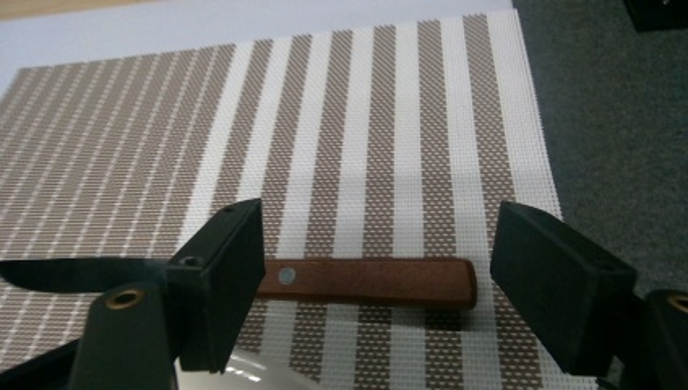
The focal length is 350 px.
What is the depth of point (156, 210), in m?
0.16
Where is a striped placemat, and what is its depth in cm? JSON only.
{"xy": [365, 122], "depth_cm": 16.2}
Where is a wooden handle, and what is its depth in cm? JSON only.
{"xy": [374, 281], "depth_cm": 11.6}
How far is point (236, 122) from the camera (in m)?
0.17
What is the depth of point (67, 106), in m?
0.20
